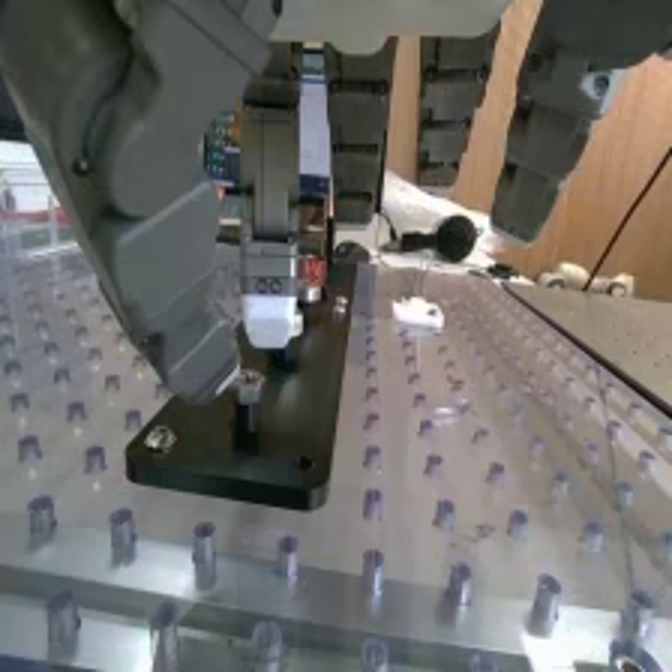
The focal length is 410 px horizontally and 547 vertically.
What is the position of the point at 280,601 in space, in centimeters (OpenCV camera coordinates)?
(-1.6, 5.2, 10.6)

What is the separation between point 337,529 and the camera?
12.9 centimetres

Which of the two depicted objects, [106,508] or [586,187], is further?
[586,187]

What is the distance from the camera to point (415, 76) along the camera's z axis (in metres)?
2.72

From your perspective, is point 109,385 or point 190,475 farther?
point 109,385

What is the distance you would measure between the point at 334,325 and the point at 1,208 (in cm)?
40.4

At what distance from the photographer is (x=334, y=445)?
16.8 centimetres

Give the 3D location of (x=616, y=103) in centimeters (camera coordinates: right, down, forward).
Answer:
(177.5, -112.0, 262.0)

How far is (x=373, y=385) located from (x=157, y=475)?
118mm

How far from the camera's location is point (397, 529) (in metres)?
0.13

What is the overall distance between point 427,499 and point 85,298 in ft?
0.90

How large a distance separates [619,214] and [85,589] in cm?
335.5

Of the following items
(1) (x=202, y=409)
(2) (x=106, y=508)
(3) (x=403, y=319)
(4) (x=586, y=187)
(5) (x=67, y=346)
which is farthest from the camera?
(4) (x=586, y=187)

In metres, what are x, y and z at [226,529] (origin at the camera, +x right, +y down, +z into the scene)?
(-0.035, 0.045, 0.124)

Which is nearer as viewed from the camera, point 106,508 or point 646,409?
point 106,508

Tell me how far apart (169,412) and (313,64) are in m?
1.15

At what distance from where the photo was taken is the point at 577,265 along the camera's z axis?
8.446 ft

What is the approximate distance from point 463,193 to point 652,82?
130.2 centimetres

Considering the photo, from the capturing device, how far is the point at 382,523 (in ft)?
0.44

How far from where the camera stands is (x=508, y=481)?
15.9 centimetres

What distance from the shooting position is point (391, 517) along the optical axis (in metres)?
0.14

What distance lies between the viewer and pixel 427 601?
0.11m

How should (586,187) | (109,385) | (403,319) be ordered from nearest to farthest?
1. (109,385)
2. (403,319)
3. (586,187)
